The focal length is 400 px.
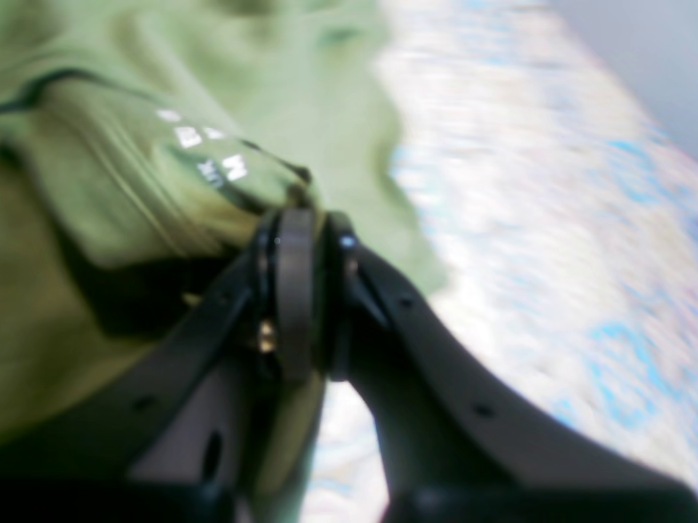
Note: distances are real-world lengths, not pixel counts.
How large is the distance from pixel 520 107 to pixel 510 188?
0.10m

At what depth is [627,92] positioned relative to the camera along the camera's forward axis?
1.693 ft

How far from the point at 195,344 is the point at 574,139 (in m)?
0.46

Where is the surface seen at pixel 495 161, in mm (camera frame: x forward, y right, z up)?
(342, 120, 83)

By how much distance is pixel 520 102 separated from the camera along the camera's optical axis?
15.44 inches

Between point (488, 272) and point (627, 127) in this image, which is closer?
point (488, 272)

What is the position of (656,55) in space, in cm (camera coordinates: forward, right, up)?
(48.0, 34.6, 23.4)

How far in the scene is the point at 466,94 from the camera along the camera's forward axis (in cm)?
35.1

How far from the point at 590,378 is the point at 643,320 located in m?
0.11

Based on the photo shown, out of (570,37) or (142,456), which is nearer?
(142,456)

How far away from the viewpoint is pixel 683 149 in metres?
0.55

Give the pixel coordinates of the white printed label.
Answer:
[202,153]

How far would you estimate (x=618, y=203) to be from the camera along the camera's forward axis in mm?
428

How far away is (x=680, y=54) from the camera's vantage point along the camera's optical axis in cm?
47.3

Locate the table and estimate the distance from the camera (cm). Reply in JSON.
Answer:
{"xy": [536, 218], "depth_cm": 34.7}

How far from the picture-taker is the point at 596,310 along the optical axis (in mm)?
349

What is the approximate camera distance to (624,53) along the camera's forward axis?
0.49 meters

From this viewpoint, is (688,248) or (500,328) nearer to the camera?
(500,328)
